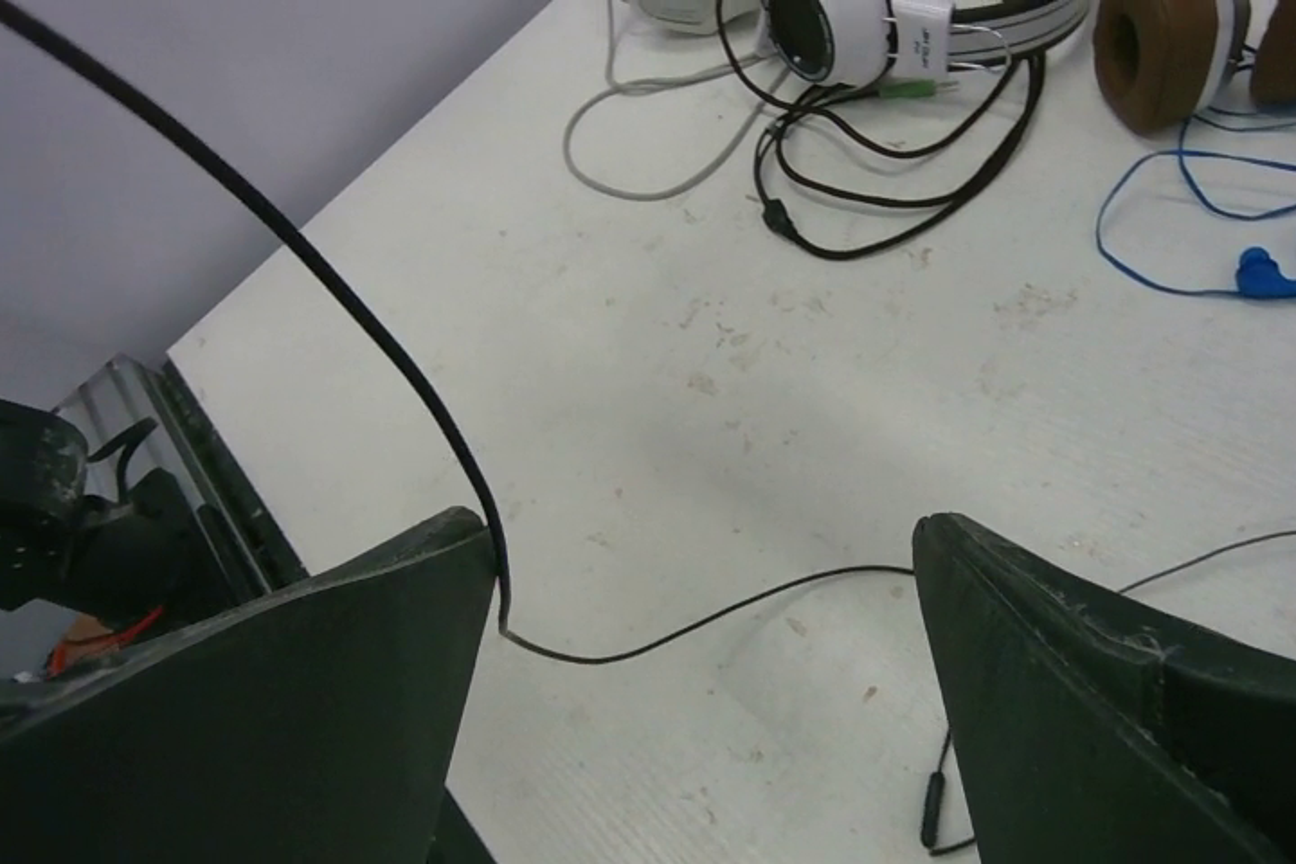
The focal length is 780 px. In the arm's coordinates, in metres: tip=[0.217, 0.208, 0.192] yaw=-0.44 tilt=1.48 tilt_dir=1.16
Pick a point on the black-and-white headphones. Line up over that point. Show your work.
Black-and-white headphones: at (843, 40)
Where the gripper would land: (889, 746)
Error right in the image ≈ 0.032 m, ignoring height (the point only appears left of the landing spot because of the viewpoint)
Error up in the image ≈ 0.370 m
Image right, in the arm's axes = (cos(yaw), sin(yaw)) = (cos(-0.44), sin(-0.44)) = (0.905, -0.426)
Image up, in the arm's axes = (-sin(yaw), cos(yaw)) = (0.426, 0.905)
Move = error right · image right + error up · image up = 0.032 · (0.905, -0.426) + 0.370 · (0.426, 0.905) = (0.187, 0.321) m
Goal = tip + move = (0.217, 0.208) + (0.187, 0.321) = (0.404, 0.529) m
Distance to move = √(0.187² + 0.321²) = 0.371 m
Lined up before moving (within 0.02 m)? 0.371 ≥ 0.02, so no
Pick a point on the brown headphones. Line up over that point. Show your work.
Brown headphones: at (1165, 40)
Where the gripper would land: (889, 746)
Error right in the image ≈ 0.177 m
Error up in the image ≈ 0.286 m
Image right, in the arm's axes = (cos(yaw), sin(yaw)) = (cos(-0.44), sin(-0.44)) = (0.905, -0.426)
Image up, in the arm's axes = (-sin(yaw), cos(yaw)) = (0.426, 0.905)
Move = error right · image right + error up · image up = 0.177 · (0.905, -0.426) + 0.286 · (0.426, 0.905) = (0.282, 0.183) m
Goal = tip + move = (0.217, 0.208) + (0.282, 0.183) = (0.499, 0.391) m
Distance to move = √(0.282² + 0.183²) = 0.336 m
Lined up before moving (within 0.02 m)? 0.336 ≥ 0.02, so no
